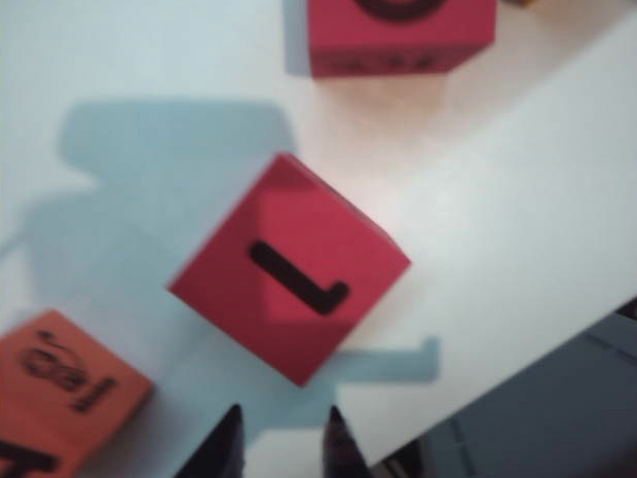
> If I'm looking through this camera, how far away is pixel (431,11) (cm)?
12.4cm
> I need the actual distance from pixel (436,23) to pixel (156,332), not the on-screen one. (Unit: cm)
15.3cm
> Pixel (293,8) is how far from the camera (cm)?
17.2cm
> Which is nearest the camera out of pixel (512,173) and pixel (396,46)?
pixel (396,46)
